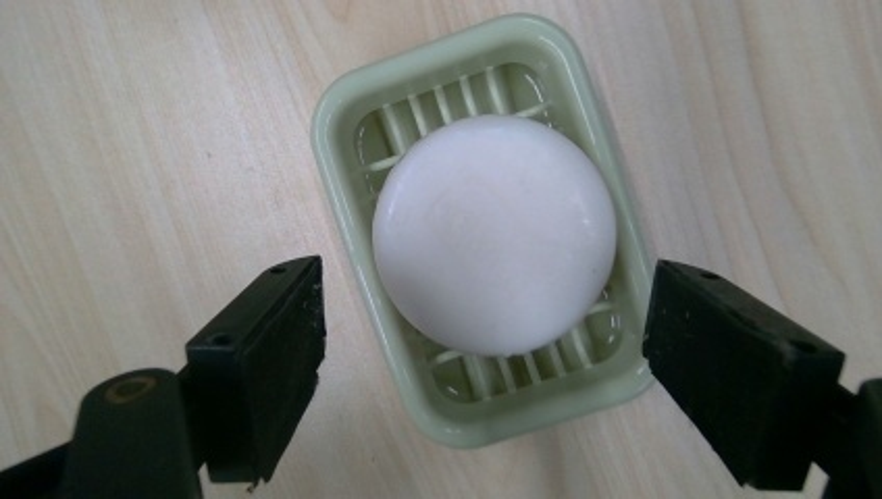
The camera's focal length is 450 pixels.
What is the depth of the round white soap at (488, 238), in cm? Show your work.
Real size ≈ 6.2 cm
Opposite edges: (385, 290), (603, 181)
Size in pixels = √((603 - 385)² + (290 - 181)²) = 244 px
Depth = focal length · real size / size in pixels = 450 · 6.2 / 244 = 11.4 cm
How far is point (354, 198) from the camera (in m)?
0.136
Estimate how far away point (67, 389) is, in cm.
18.0
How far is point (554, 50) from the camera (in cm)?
12.9
